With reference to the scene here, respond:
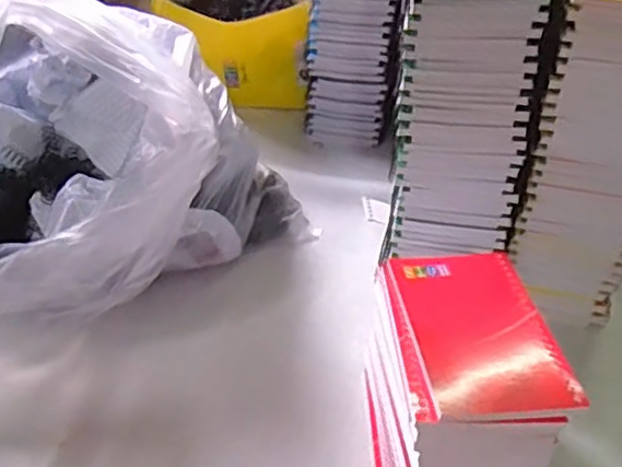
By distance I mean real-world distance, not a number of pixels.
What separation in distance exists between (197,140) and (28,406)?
0.242 m

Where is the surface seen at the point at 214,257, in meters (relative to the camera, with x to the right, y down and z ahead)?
(-0.091, 0.023, 0.640)

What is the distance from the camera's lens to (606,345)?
605 millimetres

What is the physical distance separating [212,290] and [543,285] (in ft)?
0.954

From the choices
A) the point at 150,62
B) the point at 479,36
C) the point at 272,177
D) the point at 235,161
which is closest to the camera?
the point at 479,36

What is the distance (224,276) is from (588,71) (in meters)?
0.353

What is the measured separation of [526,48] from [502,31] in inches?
0.80

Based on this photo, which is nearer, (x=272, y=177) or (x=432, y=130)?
(x=432, y=130)

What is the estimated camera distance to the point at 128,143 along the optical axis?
61.9 centimetres

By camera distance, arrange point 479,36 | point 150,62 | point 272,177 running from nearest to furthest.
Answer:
1. point 479,36
2. point 150,62
3. point 272,177

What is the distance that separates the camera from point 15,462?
474 millimetres

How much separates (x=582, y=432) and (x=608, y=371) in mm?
91

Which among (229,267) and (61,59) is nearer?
(61,59)

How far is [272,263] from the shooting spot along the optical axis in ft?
2.163

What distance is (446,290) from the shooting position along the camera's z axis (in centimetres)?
44.4

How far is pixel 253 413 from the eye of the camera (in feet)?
1.724

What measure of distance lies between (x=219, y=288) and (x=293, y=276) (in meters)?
0.072

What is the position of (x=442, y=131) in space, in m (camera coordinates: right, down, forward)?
(0.096, -0.075, 0.512)

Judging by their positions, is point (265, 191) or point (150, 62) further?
point (265, 191)

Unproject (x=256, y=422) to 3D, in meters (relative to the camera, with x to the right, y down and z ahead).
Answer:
(-0.042, 0.144, 0.518)

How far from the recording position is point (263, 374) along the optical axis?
557mm

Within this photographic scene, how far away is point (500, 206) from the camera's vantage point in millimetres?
536

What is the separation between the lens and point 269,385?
1.796 ft
